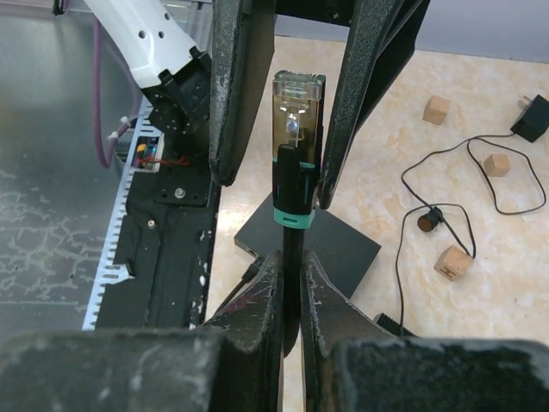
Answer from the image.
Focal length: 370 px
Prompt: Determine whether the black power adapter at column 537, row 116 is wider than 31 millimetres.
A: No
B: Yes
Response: B

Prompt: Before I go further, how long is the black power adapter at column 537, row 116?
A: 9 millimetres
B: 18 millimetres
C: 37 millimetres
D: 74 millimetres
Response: D

